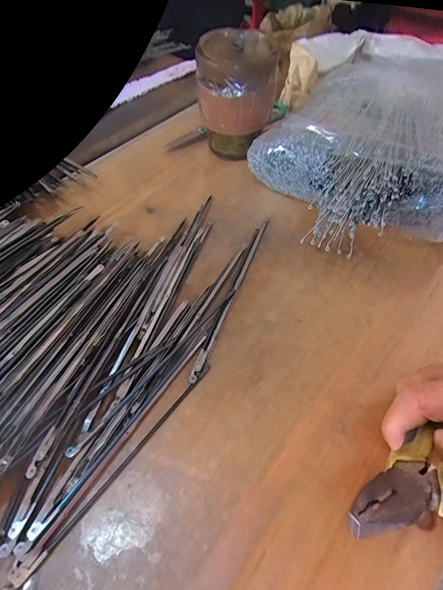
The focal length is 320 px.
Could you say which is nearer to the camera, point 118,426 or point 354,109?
point 118,426

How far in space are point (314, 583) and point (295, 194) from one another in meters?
0.324

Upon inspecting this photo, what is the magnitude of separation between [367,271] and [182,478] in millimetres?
238

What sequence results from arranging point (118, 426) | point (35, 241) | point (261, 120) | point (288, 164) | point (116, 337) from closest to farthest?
point (118, 426), point (116, 337), point (35, 241), point (288, 164), point (261, 120)

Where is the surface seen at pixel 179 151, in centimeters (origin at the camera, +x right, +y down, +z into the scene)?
(-5.4, -18.3, 41.6)

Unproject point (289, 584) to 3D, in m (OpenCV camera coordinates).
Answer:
(0.039, 0.163, 0.183)

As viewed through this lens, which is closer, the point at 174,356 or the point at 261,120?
the point at 174,356

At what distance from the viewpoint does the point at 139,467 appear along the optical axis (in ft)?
0.703

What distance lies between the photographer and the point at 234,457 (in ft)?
0.712

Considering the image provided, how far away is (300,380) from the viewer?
9.72 inches

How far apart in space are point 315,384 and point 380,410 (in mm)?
49

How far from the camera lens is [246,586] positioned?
182mm

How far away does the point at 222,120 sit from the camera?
356 mm

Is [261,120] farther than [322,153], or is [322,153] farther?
[261,120]

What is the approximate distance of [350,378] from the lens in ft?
0.815

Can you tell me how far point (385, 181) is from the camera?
268 mm

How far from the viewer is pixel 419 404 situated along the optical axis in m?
0.184

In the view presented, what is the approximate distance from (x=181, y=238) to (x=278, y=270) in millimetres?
101

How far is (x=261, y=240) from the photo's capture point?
0.326 metres

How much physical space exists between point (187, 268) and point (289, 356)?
123mm

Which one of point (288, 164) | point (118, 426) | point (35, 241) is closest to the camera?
point (118, 426)

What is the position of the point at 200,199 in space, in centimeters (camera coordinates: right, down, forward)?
(-2.3, -10.7, 36.2)

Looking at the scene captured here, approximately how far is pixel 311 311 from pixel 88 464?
7.98 inches
